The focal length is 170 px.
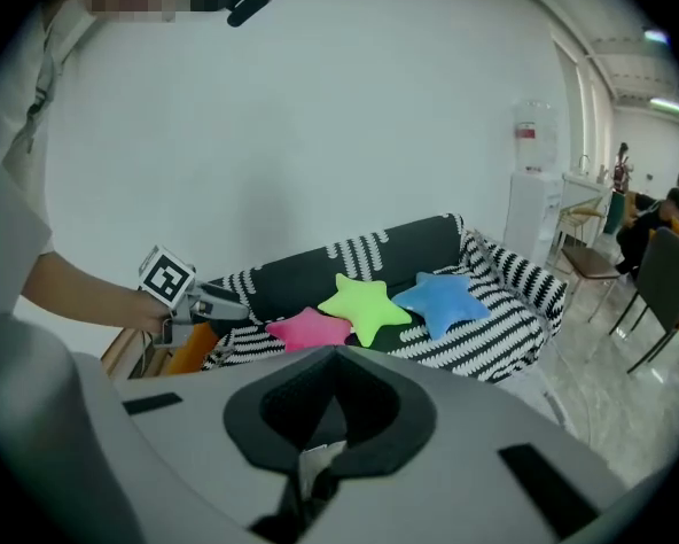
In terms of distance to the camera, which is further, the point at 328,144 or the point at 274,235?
the point at 274,235

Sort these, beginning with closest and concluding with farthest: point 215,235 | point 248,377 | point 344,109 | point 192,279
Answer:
point 248,377 < point 192,279 < point 344,109 < point 215,235

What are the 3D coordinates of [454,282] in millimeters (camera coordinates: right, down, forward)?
(442, 46, 605)

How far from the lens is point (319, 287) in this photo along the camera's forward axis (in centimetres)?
87.5

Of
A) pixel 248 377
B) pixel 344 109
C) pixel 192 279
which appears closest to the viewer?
pixel 248 377

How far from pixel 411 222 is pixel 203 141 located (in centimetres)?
109.2

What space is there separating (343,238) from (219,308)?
27.57 inches

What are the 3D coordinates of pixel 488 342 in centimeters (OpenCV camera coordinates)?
(54.5, 26.7, 51.3)

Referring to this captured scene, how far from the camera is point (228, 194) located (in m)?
0.69

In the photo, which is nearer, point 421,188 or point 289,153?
point 289,153

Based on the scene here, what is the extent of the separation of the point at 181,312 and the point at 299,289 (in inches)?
26.04

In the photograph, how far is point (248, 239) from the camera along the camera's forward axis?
80.8 cm

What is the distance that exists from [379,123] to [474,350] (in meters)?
1.00

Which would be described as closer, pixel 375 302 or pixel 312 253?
pixel 375 302

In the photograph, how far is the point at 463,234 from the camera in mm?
864

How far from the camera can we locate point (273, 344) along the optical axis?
30.04 inches

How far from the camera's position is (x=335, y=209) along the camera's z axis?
802 mm

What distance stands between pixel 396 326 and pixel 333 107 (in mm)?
962

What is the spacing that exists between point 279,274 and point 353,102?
34.61 inches

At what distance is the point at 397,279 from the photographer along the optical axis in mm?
896

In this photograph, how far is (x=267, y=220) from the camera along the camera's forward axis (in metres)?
0.78

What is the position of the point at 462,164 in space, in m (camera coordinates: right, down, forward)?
(0.685, -0.586, 0.754)

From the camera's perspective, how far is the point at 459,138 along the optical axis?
0.68 metres
